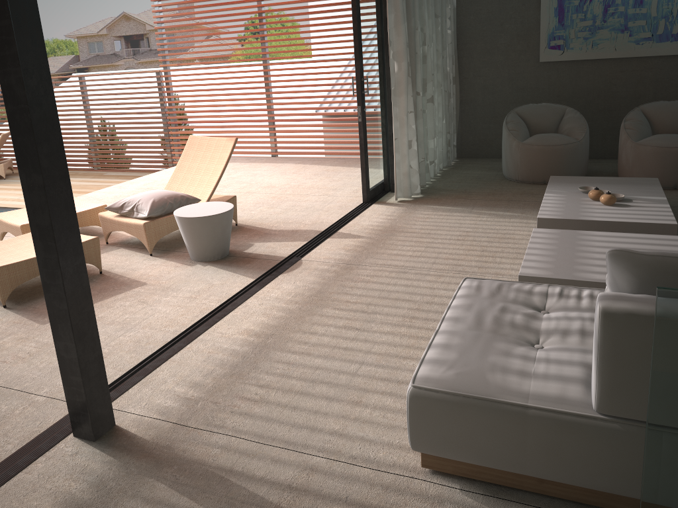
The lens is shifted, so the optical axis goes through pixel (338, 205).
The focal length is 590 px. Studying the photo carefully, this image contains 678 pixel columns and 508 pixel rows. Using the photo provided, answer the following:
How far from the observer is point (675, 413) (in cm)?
131

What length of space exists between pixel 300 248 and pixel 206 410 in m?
2.22

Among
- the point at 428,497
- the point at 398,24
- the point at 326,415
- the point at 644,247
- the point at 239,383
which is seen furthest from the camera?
the point at 398,24

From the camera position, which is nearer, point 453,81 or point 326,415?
point 326,415

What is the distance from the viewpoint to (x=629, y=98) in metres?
7.05

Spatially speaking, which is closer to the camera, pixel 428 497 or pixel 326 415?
pixel 428 497

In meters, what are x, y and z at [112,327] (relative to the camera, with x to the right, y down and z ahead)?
(-1.38, 0.75, 3.57)

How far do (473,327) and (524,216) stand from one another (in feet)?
9.99

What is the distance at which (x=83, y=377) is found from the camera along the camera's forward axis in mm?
2384

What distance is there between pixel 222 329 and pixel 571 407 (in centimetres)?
210

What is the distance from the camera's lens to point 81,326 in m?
2.37

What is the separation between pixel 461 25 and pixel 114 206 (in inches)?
194

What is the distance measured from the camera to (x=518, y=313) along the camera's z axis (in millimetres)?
2452

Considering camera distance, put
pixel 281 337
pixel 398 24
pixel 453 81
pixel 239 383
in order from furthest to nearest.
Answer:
pixel 453 81, pixel 398 24, pixel 281 337, pixel 239 383

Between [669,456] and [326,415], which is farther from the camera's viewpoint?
[326,415]

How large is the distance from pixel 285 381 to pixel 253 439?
0.44 m

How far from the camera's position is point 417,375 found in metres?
2.10

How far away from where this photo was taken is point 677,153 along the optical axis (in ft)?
18.4

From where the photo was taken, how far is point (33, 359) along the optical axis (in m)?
3.24

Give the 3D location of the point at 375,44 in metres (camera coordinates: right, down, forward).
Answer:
(0.38, -1.67, 6.09)

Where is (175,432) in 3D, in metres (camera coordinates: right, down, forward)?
(-0.69, 0.97, 2.48)

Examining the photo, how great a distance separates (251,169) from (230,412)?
596cm

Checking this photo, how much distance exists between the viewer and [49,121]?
7.18ft
